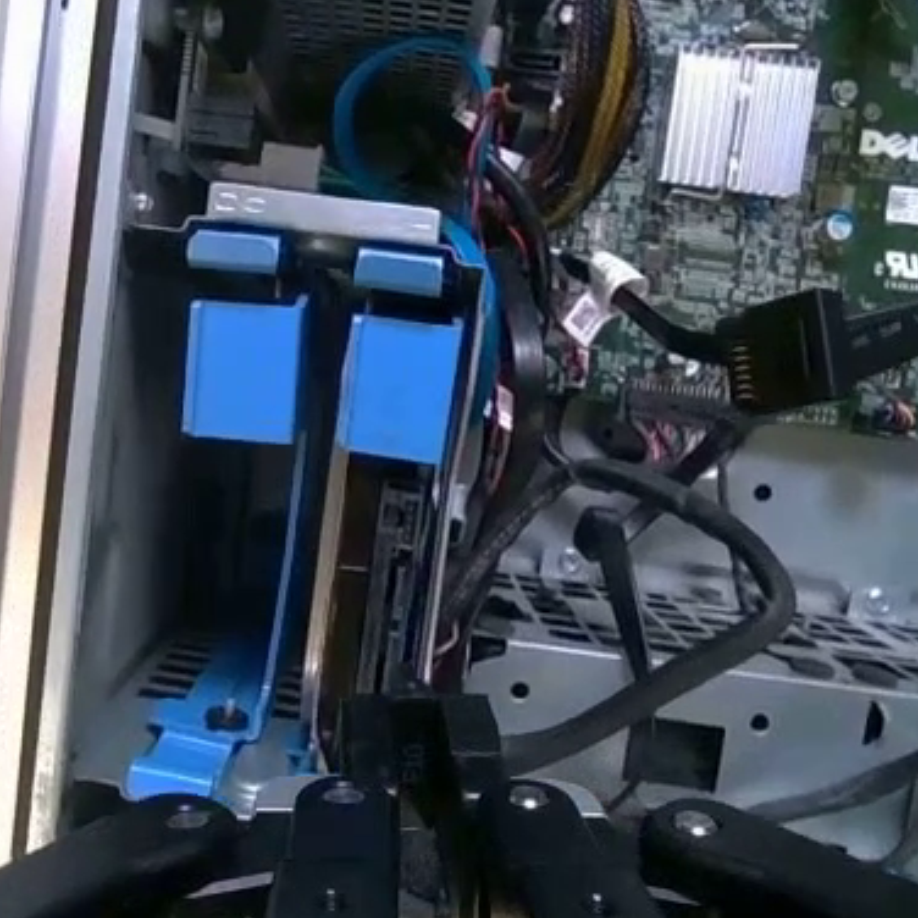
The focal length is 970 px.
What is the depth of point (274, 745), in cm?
21.5
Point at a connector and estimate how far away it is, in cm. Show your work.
Position in the image: (787, 345)
Edge pixels: (728, 362), (849, 342)
Span in the image = sqrt((849 - 728)**2 + (362 - 342)**2) = 123 px
Actual span ~ 1.5 cm
Distance from the camera = focal length * actual span / span in the image = 970 * 1.5 / 123 = 11.8 cm
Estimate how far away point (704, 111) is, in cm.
30.0
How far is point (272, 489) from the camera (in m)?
0.328
